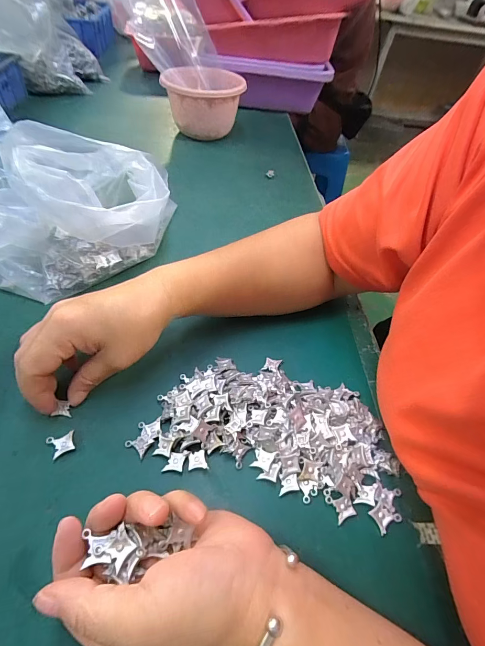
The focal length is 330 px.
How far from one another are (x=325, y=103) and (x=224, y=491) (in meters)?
1.167

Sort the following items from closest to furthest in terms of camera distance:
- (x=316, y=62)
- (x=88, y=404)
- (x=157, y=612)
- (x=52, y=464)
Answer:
(x=157, y=612) → (x=52, y=464) → (x=88, y=404) → (x=316, y=62)

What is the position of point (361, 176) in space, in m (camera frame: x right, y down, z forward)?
(0.747, -0.920, 2.076)

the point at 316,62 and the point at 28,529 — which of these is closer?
the point at 28,529

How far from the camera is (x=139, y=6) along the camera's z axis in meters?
0.985

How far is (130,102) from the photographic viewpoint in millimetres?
728

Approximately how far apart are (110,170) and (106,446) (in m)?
0.301

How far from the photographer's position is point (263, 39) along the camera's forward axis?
62.8 cm

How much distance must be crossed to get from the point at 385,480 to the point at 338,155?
124.1 centimetres

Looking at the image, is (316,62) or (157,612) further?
(316,62)

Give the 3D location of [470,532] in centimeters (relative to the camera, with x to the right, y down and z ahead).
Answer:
(11.8, 10.8, 17.1)

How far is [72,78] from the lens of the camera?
28.13 inches

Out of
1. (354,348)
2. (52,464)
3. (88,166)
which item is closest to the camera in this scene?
(52,464)

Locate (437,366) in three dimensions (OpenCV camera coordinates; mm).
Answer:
(117, 26, 200)

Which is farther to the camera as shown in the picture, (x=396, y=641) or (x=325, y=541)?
(x=325, y=541)

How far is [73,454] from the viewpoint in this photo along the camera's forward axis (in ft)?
0.798

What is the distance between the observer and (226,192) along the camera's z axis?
20.08 inches

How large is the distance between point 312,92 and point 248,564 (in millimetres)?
834

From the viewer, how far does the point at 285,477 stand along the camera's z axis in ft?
0.792

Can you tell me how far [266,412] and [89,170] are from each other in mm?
336

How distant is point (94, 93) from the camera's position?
0.742 meters

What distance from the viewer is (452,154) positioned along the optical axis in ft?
0.626

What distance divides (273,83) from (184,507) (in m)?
0.786
